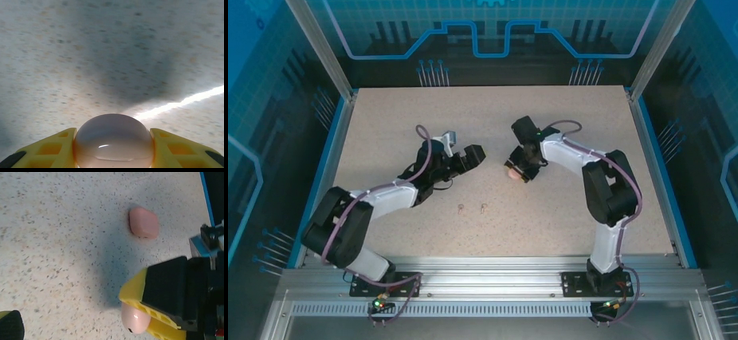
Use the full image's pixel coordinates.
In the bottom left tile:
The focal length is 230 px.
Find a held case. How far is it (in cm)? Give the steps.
Location: (132, 320)
Endpoints: (121, 314), (147, 327)
Size in the image = sqrt((147 - 121)**2 + (327 - 314)**2) = 29 px
Physical size ~ 2.9 cm
Distance from the camera = focal length * physical size / size in the image = 230 * 2.9 / 29 = 23.0 cm
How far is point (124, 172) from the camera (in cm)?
35.8
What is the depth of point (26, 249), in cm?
20.2
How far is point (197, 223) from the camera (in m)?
0.579
